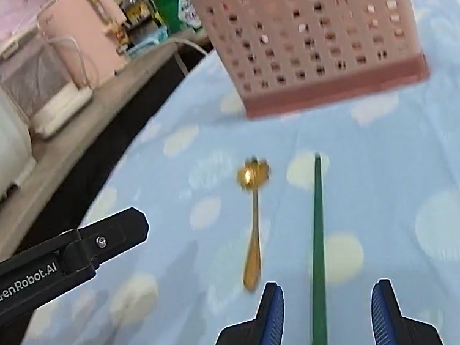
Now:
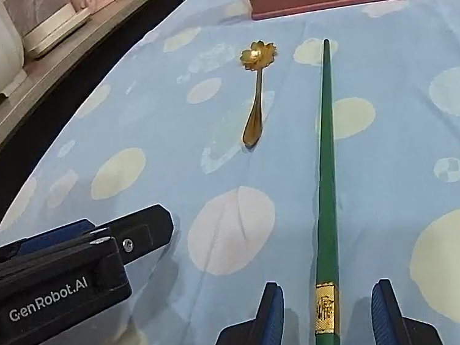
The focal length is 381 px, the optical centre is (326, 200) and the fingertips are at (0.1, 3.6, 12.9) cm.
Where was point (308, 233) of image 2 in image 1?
out of view
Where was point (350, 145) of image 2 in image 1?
[340, 292]
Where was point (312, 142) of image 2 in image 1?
[305, 286]
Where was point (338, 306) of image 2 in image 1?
out of view
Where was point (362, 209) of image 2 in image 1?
out of view
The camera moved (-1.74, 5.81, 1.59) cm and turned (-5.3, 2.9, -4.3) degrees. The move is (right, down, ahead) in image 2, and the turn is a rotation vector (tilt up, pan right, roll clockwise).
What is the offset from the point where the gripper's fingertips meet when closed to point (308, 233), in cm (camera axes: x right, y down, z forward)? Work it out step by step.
Match in image 1: out of view, so can't triangulate
Estimated depth ≈ 15.7 cm
Right of the camera = (x - centre x) · depth / focal length = (308 - 326) · 15.7 / 381 = -0.7 cm
Down from the camera = (y - centre y) · depth / focal length = (233 - 200) · 15.7 / 381 = 1.4 cm
Offset = (right, down, depth) - fingertips = (-0.7, 1.4, 15.7) - (0.1, 3.6, 12.9) = (-0.8, -2.2, 2.8) cm
If I closed now, would that point be between the fingertips? no
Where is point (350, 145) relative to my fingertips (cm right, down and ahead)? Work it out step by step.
Match in image 1: (340, 292)
Lens distortion: small
Corrected for the turn = (340, 292) rotated by (5.3, -2.9, 4.3) degrees = (315, 255)
Shift in y = 255 - 145 = 110 px
Pixels from centre = 255 - 200 = 55 px
Depth = (focal length · move down - pixels from centre · move ahead) / shift = (381 · 5.81 - 55 · 1.59) / 110 = (2213.61 - 87.45) / 110 = 2126.16 / 110 = 19.3 cm
Right of the camera = (x - centre x) · depth / focal length = (350 - 326) · 19.3 / 381 = 1.2 cm
Down from the camera = (y - centre y) · depth / focal length = (145 - 200) · 19.3 / 381 = -2.8 cm
Offset = (right, down, depth) - fingertips = (1.2, -2.8, 19.3) - (0.1, 3.6, 12.9) = (1.1, -6.4, 6.4) cm
If I closed now, would that point be between the fingertips? no
